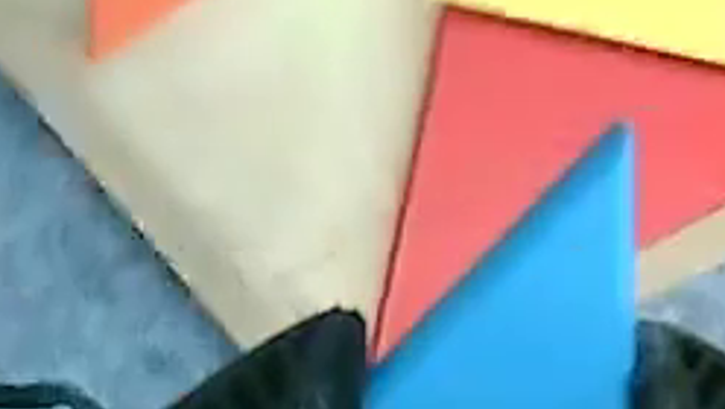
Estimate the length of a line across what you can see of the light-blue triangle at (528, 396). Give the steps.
Actual span: about 2.4 cm
Endpoints: (366, 398), (635, 395)
Span in the image = sqrt((635 - 366)^2 + (398 - 395)^2) = 269 px
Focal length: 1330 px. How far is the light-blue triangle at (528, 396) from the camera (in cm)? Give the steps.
Distance from the camera = focal length * actual span / span in the image = 1330 * 2.4 / 269 = 11.9 cm
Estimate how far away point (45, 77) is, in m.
0.217
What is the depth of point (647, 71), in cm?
21.7
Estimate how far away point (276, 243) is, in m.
0.231
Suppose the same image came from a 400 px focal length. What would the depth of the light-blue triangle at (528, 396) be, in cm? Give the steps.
Distance from the camera = focal length * actual span / span in the image = 400 * 2.4 / 269 = 3.6 cm
